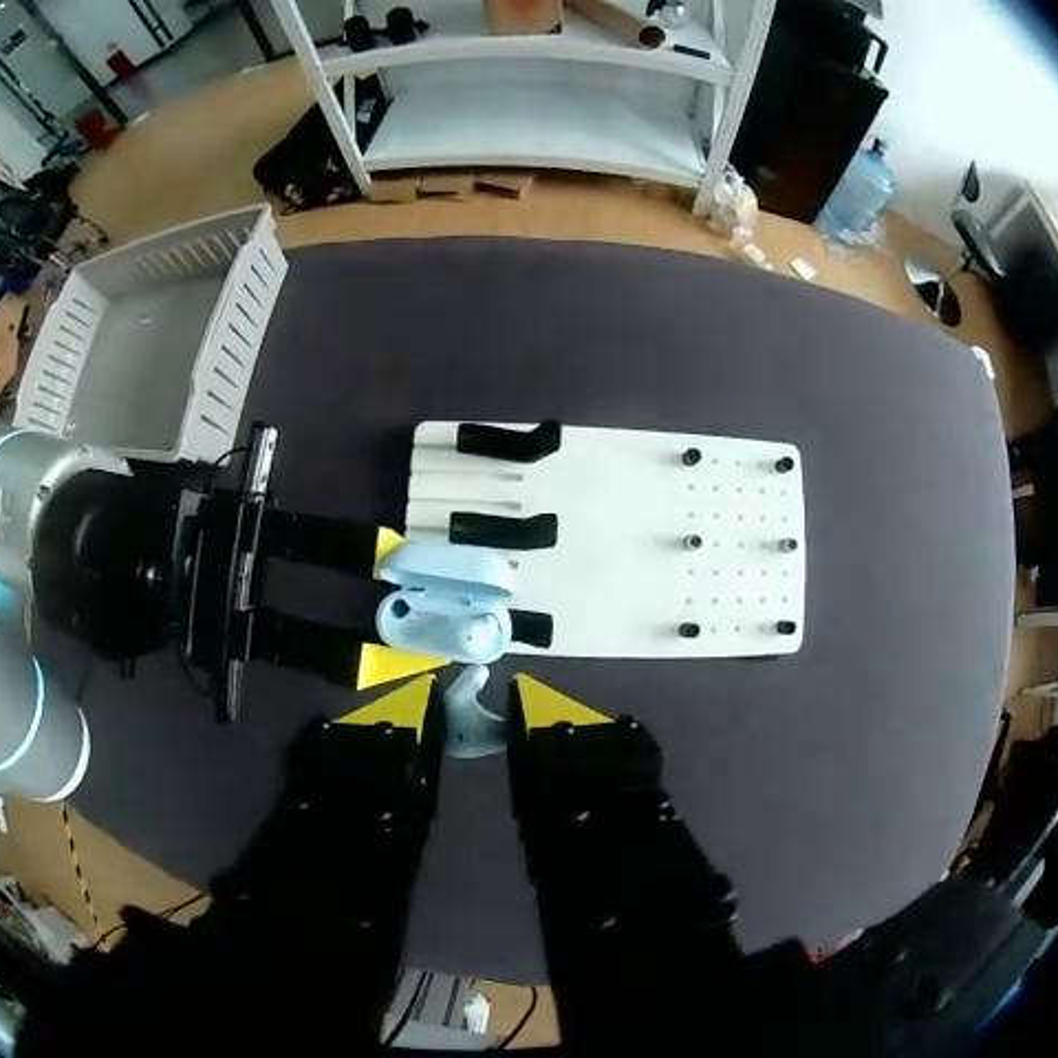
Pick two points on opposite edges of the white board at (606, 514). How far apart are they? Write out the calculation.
Physical size ≈ 15.5 cm
Endpoints: (602, 654), (609, 430)
Size in the image = √((609 - 602)² + (654 - 430)²) = 224 px
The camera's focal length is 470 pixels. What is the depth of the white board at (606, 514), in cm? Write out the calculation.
Distance = focal length × physical size / size in the image = 470 × 15.5 / 224 = 32.5 cm
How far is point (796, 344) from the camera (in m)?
0.324
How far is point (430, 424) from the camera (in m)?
0.330
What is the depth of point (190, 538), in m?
0.163
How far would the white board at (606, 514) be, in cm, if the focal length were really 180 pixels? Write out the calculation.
Distance = focal length × physical size / size in the image = 180 × 15.5 / 224 = 12.5 cm
